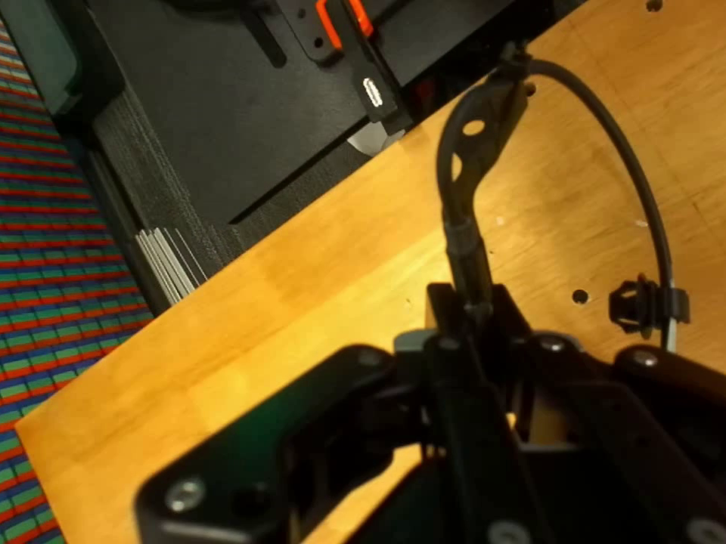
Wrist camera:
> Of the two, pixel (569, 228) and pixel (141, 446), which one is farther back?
Pixel (141, 446).
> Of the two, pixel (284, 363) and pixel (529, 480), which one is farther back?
Pixel (284, 363).
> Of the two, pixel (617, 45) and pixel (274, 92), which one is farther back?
Pixel (274, 92).
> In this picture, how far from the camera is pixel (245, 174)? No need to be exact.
17 inches.
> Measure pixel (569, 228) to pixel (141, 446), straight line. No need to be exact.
16 inches.
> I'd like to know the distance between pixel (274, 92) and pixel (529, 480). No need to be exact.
16 inches.
